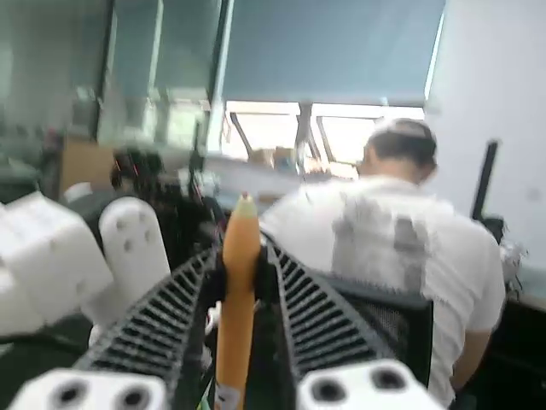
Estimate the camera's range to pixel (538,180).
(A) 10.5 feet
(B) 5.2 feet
B
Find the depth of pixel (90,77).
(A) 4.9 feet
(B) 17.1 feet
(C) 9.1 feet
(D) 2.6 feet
C
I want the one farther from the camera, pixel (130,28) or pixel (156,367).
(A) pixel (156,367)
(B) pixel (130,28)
B
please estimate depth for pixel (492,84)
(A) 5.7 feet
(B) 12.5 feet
A
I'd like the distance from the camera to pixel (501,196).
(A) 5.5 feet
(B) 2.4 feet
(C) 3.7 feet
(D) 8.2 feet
A
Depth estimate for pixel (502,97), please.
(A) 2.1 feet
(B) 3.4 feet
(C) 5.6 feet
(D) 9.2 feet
C
